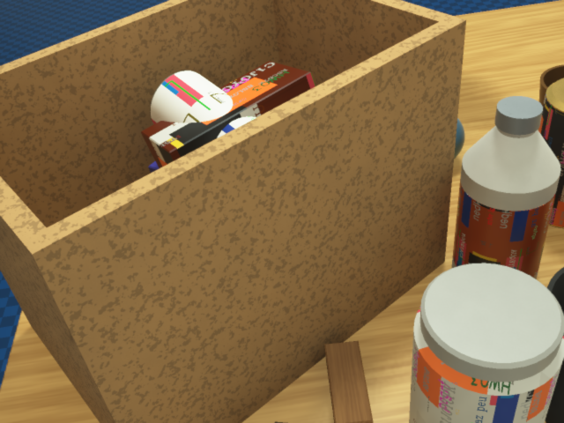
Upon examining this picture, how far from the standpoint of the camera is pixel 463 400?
0.330 metres

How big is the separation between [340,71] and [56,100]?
221 mm

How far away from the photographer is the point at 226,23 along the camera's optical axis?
51.6cm

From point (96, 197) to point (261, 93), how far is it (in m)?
0.168

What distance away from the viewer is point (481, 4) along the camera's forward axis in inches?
121.84

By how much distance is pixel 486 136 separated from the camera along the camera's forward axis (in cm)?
45.6

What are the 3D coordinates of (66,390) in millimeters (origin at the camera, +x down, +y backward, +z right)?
(138, -484, -166)

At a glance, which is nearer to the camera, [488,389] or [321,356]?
[488,389]

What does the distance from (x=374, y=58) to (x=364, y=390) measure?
0.224 m

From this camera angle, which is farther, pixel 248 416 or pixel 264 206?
pixel 248 416

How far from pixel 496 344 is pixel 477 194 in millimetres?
162

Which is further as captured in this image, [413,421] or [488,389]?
[413,421]

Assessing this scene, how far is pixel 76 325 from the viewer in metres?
0.308

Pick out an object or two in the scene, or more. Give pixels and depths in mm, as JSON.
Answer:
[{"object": "bottle", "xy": [507, 191], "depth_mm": 439}]

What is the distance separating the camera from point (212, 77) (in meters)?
0.532

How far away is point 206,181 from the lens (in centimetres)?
32.2

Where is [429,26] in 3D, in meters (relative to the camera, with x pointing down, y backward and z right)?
(-0.119, -0.405, 0.095)

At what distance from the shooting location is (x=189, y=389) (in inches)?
15.37
